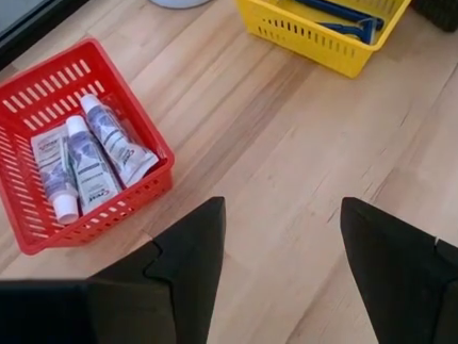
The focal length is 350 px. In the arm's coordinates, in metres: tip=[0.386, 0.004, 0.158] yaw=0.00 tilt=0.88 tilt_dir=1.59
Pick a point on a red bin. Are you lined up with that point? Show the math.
Red bin: pixel (70, 152)
Where the gripper would land, going straight down: (274, 294)
Error right in the picture: about -0.170 m
Error up in the picture: about 0.110 m
Picture right, in the arm's axes = (cos(yaw), sin(yaw)) = (cos(0.00), sin(0.00)) = (1.000, 0.000)
Picture up, in the arm's axes = (-sin(yaw), cos(yaw)) = (0.000, 1.000)
Move = error right * picture right + error up * picture up = -0.170 * (1.000, 0.000) + 0.110 * (0.000, 1.000) = (-0.170, 0.110) m
Goal = tip + move = (0.386, 0.004) + (-0.170, 0.110) = (0.216, 0.114) m
Distance to move = sqrt((-0.170)^2 + 0.110^2) = 0.202 m
Lined up (within 0.02 m)? 0.202 >= 0.02, so no
